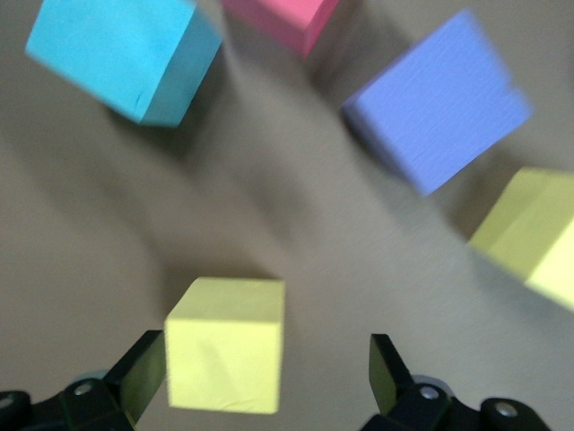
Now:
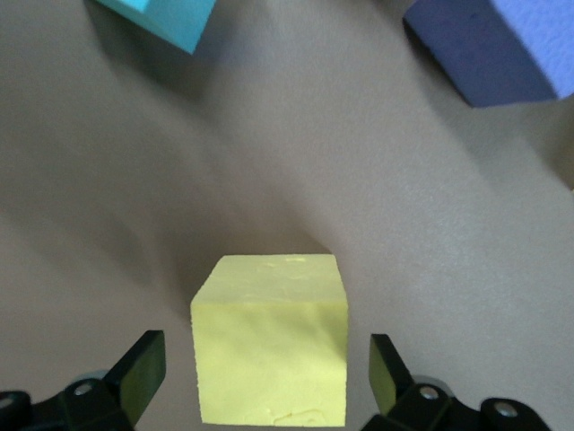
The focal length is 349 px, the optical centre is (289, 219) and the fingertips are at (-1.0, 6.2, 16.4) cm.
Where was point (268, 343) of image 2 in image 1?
[222, 350]
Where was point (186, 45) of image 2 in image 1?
[174, 123]
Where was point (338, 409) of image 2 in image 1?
[272, 400]
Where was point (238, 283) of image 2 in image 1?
[203, 302]
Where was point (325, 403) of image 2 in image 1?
[262, 395]
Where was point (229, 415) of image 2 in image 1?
[190, 401]
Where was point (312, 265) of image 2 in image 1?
[262, 291]
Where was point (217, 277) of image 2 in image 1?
[189, 296]
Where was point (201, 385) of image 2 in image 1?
[171, 378]
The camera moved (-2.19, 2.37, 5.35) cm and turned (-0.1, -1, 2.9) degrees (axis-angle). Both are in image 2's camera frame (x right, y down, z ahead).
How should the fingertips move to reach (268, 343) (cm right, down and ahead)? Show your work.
Match in image 1: (222, 350)
Lens distortion: small
Corrected for the turn = (222, 350) rotated by (0.1, 1, -2.9) degrees = (235, 352)
Parallax in x = 235 − 268 = -33 px
Pixels from centre = 235 − 289 = -54 px
Depth = (focal length × move right − pixels from centre × move ahead) ÷ parallax = (349 × (-2.19) − (-54) × 5.35) ÷ (-33) = (-764.31 − (-288.9)) ÷ (-33) = -475.41 ÷ (-33) = 14.4 cm
Right of the camera = (x − centre x) × depth ÷ focal length = (268 − 289) × 14.4 ÷ 349 = -0.9 cm
Down from the camera = (y − centre y) × depth ÷ focal length = (343 − 219) × 14.4 ÷ 349 = 5.1 cm
From the fingertips = (right, down, depth) − fingertips = (-0.9, 5.1, 14.4) − (-1.0, 6.2, 16.4) = (0.1, -1.1, -2.0) cm
Is that point where the fingertips would close? maybe
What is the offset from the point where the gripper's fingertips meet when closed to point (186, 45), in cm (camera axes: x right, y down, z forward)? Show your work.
Match in image 1: (174, 123)
Lens distortion: small
Corrected for the turn = (174, 123) rotated by (0.1, 1, -2.9) degrees = (176, 129)
Parallax in y = 129 − 45 = 84 px
Pixels from centre = 129 − 219 = -90 px
Depth = (focal length × move down − pixels from centre × move ahead) ÷ parallax = (349 × 2.37 − (-90) × 5.35) ÷ 84 = (827.13 − (-481.5)) ÷ 84 = 1308.63 ÷ 84 = 15.6 cm
Right of the camera = (x − centre x) × depth ÷ focal length = (186 − 289) × 15.6 ÷ 349 = -4.6 cm
Down from the camera = (y − centre y) × depth ÷ focal length = (45 − 219) × 15.6 ÷ 349 = -7.8 cm
From the fingertips = (right, down, depth) − fingertips = (-4.6, -7.8, 15.6) − (-1.0, 6.2, 16.4) = (-3.6, -14.0, -0.8) cm
Is that point where the fingertips would close? no
